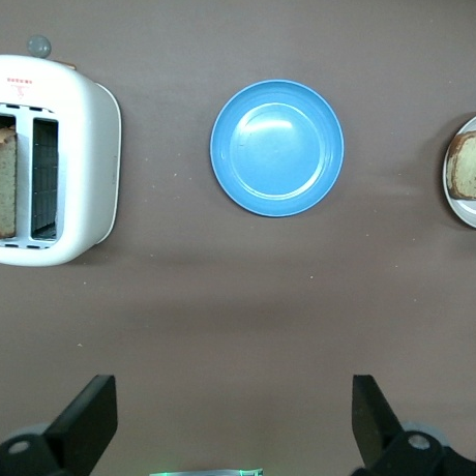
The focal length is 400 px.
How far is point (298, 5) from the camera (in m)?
0.581
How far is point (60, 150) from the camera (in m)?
0.422
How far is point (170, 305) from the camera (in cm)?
63.3
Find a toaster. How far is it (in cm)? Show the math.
Pixel: (65, 118)
Opposite edges: (39, 59), (39, 265)
Span in pixels = 265 - 59 = 206 px
Physical span ≈ 21.6 cm
Depth = focal length · physical span / span in pixels = 400 · 21.6 / 206 = 41.9 cm
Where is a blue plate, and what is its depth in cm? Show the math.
Pixel: (276, 134)
Opposite edges: (276, 80), (276, 215)
Span in pixels = 215 - 80 = 135 px
Physical span ≈ 19.8 cm
Depth = focal length · physical span / span in pixels = 400 · 19.8 / 135 = 58.7 cm
